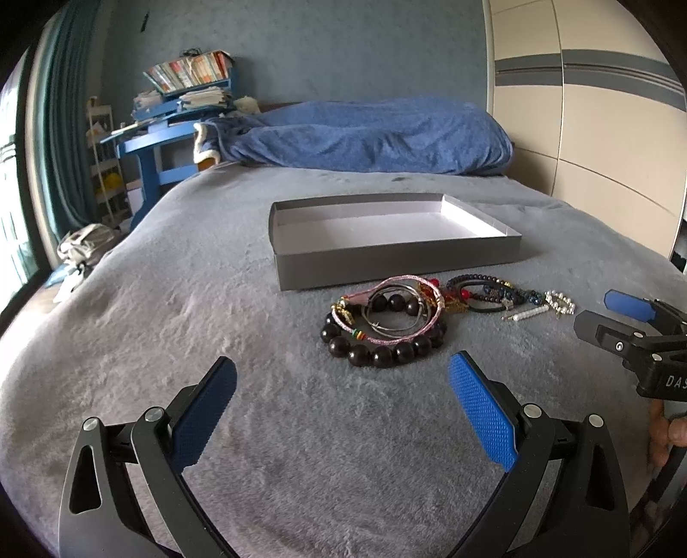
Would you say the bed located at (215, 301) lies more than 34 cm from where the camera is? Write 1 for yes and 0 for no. 0
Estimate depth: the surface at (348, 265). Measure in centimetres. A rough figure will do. 23 cm
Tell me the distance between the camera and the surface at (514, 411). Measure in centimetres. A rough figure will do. 6 cm
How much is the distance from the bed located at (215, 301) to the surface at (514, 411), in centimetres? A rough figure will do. 23 cm
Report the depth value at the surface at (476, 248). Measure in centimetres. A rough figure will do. 26 cm
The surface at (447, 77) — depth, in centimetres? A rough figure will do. 142 cm
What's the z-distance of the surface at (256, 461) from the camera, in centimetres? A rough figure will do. 10 cm
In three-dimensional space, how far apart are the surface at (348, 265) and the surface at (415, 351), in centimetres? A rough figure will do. 10 cm
